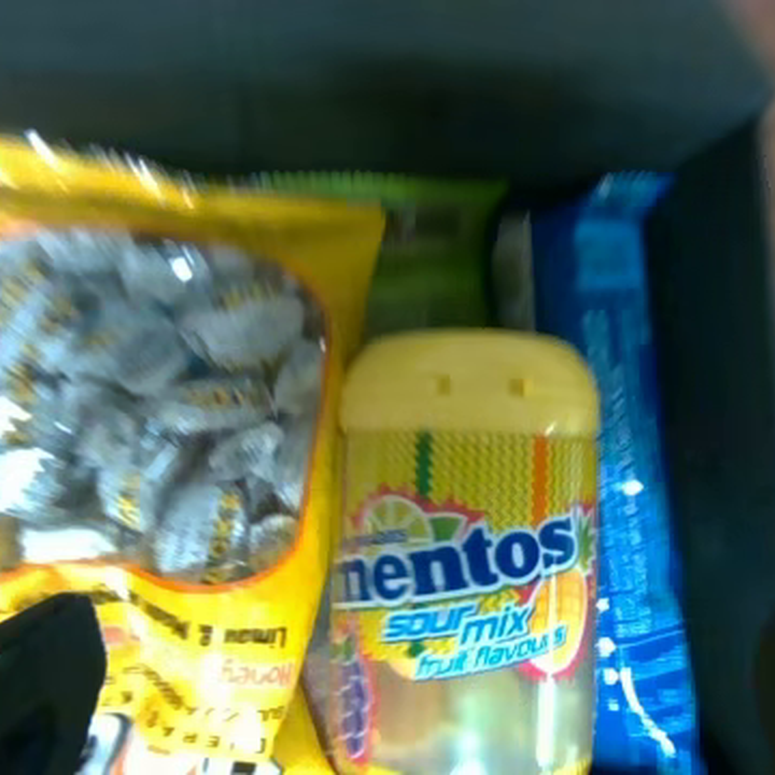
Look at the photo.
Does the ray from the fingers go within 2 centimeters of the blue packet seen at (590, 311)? No
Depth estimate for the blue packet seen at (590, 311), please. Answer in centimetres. 18.0 centimeters
